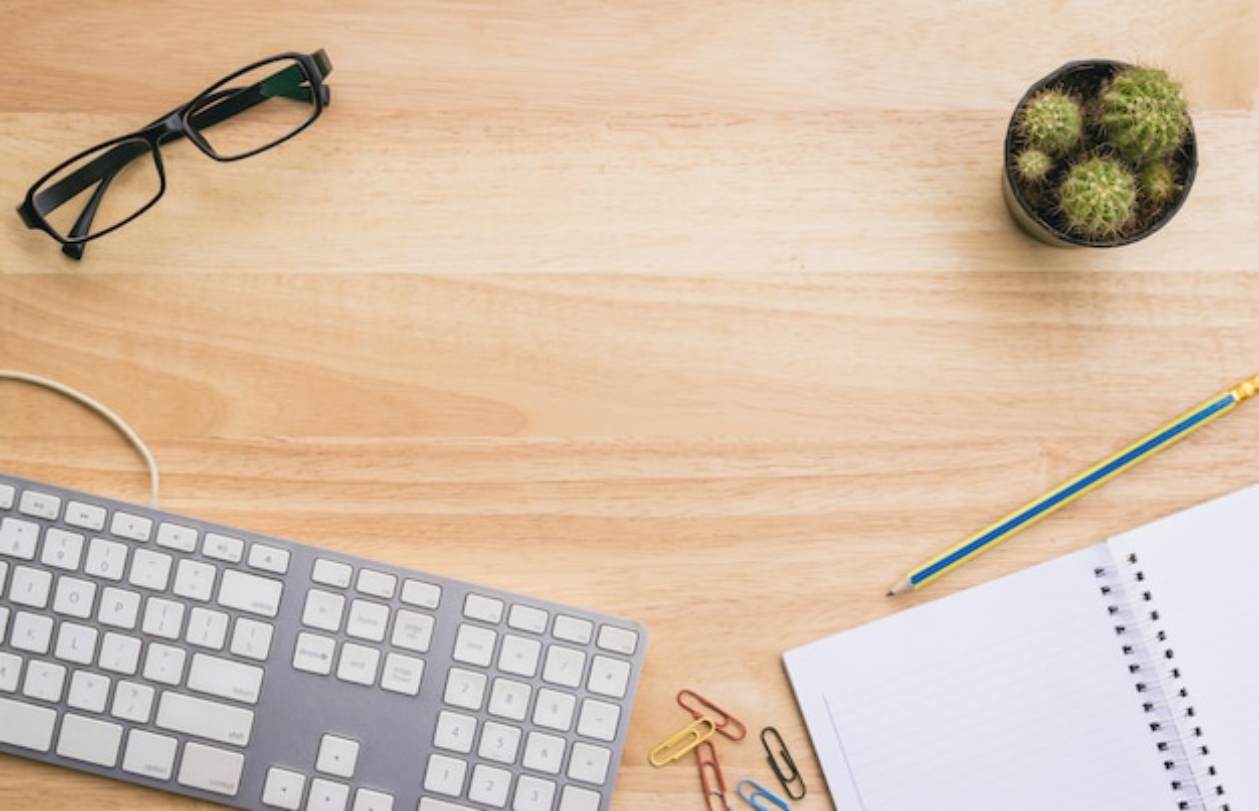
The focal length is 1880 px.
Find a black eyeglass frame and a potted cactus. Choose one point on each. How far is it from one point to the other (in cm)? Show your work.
Black eyeglass frame: at (163, 133), depth ≈ 75.3 cm
Potted cactus: at (1099, 153), depth ≈ 73.0 cm
Gap across the image ≈ 36.8 cm
Depth gap = 75.3 - 73.0 = 2.3 cm
Straight-line distance = sqrt(gap across the image^2 + depth gap^2) = sqrt(36.8^2 + 2.3^2) = 36.9 cm
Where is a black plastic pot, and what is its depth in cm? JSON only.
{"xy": [1042, 192], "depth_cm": 74.1}
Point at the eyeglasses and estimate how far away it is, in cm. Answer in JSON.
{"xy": [204, 123], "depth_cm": 76.3}
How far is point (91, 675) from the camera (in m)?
0.728
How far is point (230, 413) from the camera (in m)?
0.759
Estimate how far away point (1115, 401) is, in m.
0.766
